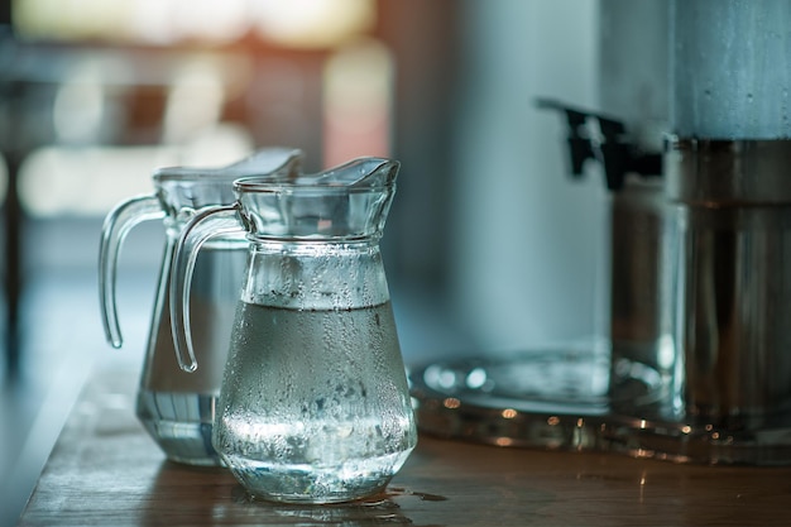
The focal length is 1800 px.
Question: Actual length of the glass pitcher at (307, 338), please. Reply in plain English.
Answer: Probably 0.20 m.

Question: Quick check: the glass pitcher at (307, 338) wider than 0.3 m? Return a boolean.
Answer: false

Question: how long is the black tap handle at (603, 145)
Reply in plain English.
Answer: About 0.11 m, I think.

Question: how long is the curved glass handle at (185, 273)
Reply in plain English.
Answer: Looks like 0.10 m.

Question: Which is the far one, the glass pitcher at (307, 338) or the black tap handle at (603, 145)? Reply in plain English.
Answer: The black tap handle lies farther out.

